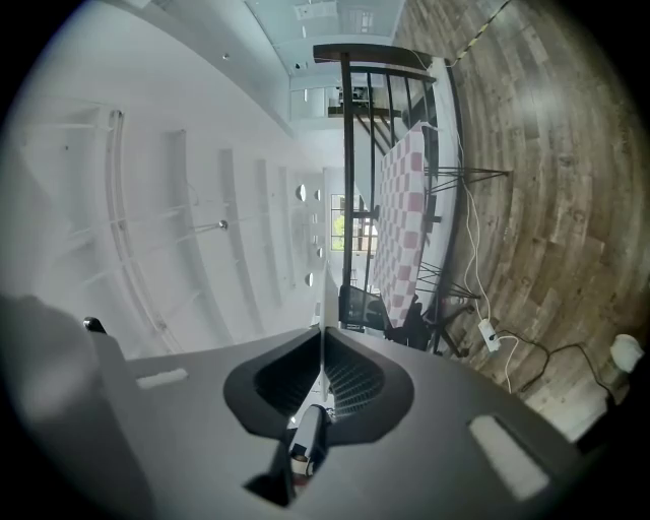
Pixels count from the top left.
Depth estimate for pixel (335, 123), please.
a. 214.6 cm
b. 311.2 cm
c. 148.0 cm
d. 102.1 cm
b
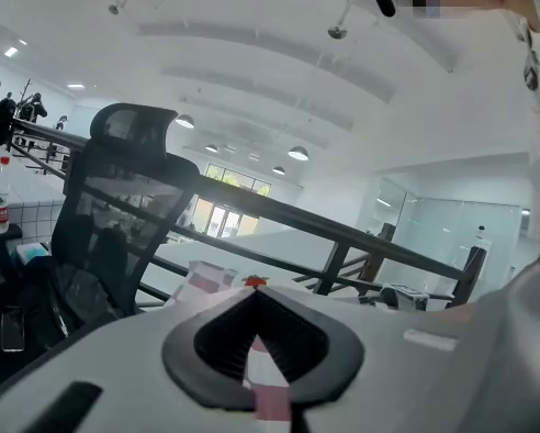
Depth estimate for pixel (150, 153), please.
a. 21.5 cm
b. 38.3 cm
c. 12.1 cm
b
